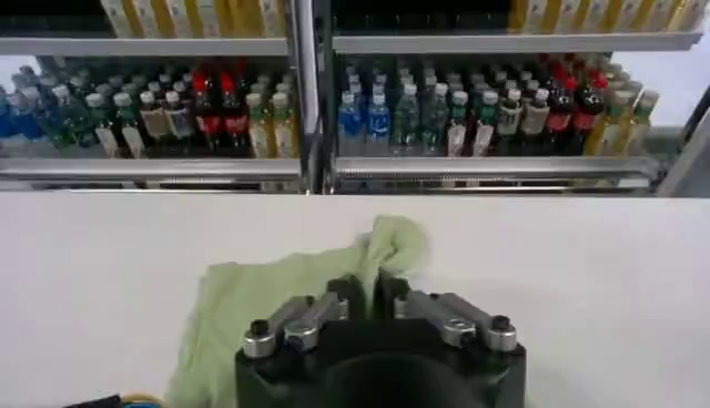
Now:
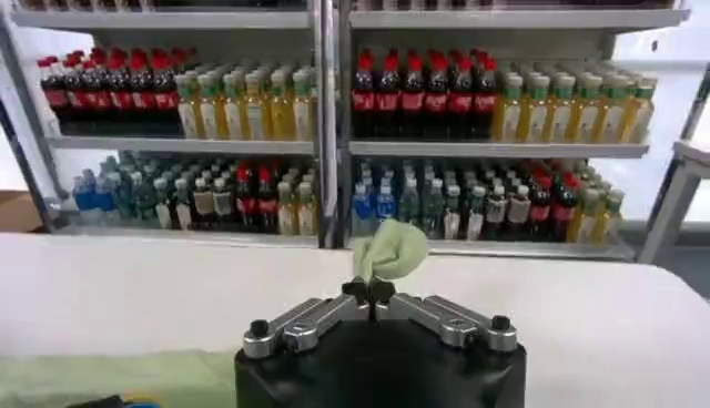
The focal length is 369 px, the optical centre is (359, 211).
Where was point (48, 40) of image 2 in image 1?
out of view
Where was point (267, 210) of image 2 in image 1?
[236, 129]
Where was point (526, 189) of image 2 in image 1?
[545, 93]
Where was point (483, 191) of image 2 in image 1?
[494, 97]
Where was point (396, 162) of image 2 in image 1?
[389, 63]
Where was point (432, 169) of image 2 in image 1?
[433, 71]
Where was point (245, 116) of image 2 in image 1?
[193, 4]
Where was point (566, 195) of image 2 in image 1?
[591, 100]
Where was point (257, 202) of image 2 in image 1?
[223, 119]
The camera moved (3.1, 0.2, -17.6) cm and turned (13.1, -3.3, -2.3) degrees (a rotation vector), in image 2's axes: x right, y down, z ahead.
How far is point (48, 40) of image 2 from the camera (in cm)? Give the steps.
Match in image 1: out of view, so can't triangulate
Estimated depth ≈ 166.8 cm
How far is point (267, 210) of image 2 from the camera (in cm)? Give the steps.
Match in image 1: (236, 129)
Lens distortion: small
Corrected for the turn = (236, 129) rotated by (-13.1, 3.3, 2.3) degrees = (264, 211)
Parallax in x = 264 − 267 = -3 px, too small to triangulate
Estimated depth ≈ 124.1 cm
